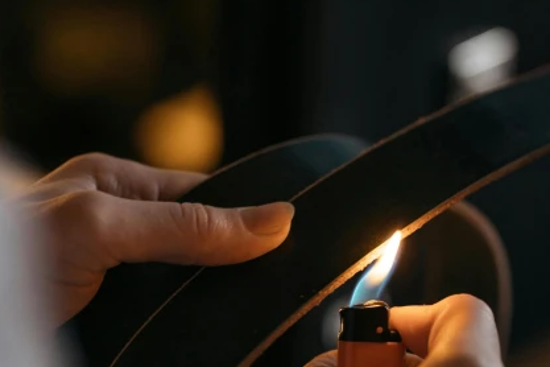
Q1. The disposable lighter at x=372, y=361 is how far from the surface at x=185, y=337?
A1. About 7 centimetres.

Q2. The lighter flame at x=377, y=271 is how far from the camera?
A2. About 54 centimetres.

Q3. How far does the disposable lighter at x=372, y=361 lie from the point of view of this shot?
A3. About 52 centimetres.

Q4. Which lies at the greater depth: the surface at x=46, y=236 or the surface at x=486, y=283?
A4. The surface at x=486, y=283.

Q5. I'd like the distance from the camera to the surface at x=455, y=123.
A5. About 54 centimetres.

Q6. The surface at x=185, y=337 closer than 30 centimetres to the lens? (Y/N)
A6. N.

